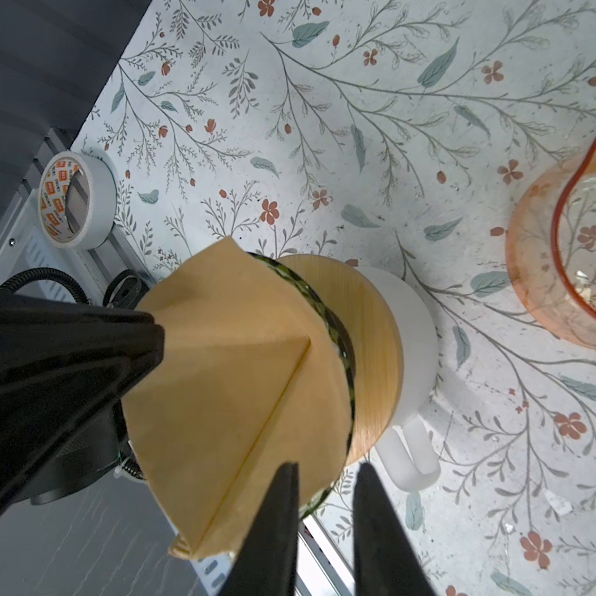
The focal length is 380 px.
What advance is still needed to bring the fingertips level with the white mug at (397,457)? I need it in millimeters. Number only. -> 74
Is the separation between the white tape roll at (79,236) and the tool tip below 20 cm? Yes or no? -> no
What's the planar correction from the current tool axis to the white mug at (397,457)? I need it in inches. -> 1.5 right and 3.4 down
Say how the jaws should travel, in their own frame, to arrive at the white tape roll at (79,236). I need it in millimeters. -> 239 left, 56 down and 287 forward
